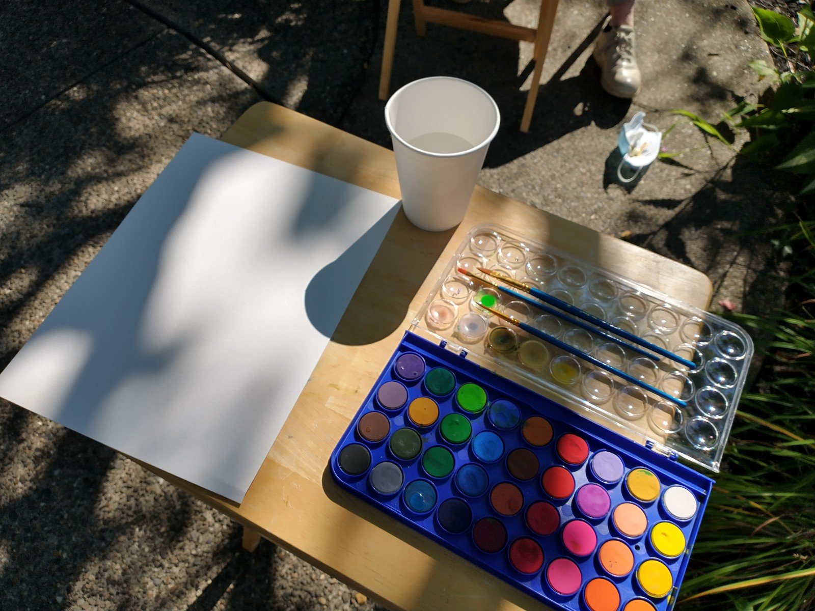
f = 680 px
From the image, the width of the paintbrush seen at x=586, y=316 is estimated at 0.6 cm.
Width-wise, the white plastic cup comes in at 7.4 cm.
Judging true size, the larger of the paintbrush seen at x=586, y=316 and the plastic cup rim is the paintbrush.
A ruler laid along the white plastic cup would read about 12.2 cm.
Of the white face mask on ground seen at x=637, y=146 and the plastic cup rim, the camera is farther from the white face mask on ground.
A ruler laid along the clear plastic lid would read about 25.8 cm.
